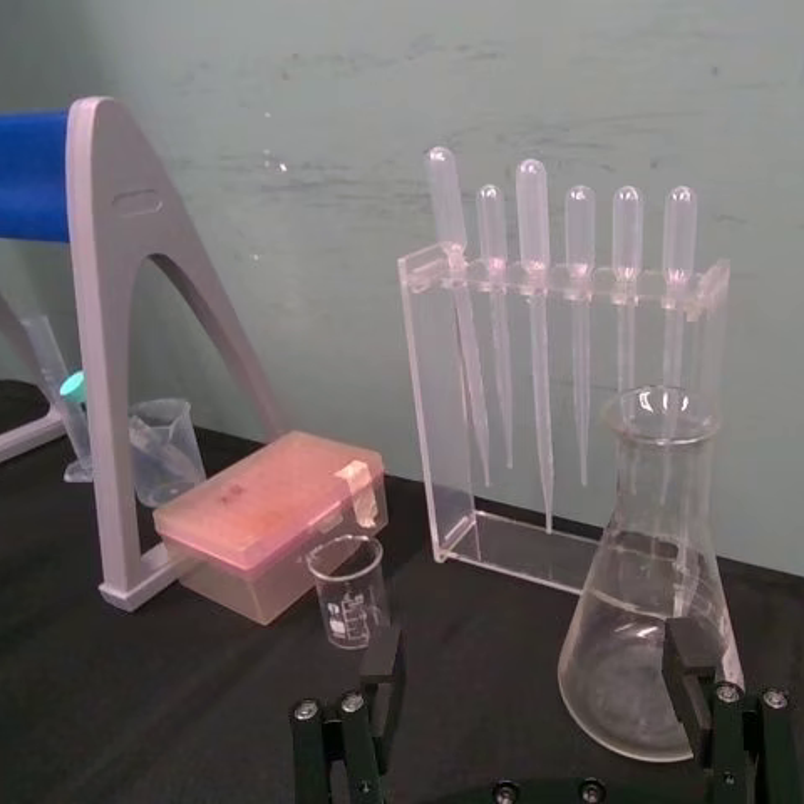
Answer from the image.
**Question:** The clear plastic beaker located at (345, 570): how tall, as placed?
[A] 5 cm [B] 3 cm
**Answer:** [A]

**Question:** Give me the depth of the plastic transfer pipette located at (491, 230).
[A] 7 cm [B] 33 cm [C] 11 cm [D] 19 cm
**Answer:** [B]

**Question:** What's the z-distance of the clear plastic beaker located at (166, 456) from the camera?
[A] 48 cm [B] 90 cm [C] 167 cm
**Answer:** [A]

